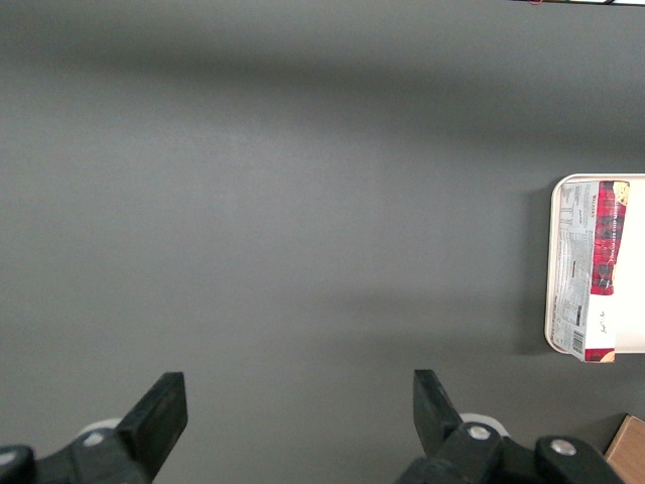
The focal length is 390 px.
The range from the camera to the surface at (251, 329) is 582 millimeters.
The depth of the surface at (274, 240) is 569 millimeters.
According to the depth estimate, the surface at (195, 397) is 603 millimeters from the camera.
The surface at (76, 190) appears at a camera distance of 554 millimeters.
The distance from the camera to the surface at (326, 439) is 607 millimeters.
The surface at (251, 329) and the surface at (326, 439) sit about 210 millimeters from each other.
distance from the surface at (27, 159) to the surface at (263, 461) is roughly 565 millimeters
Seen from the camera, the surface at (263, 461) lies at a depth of 609 millimeters.
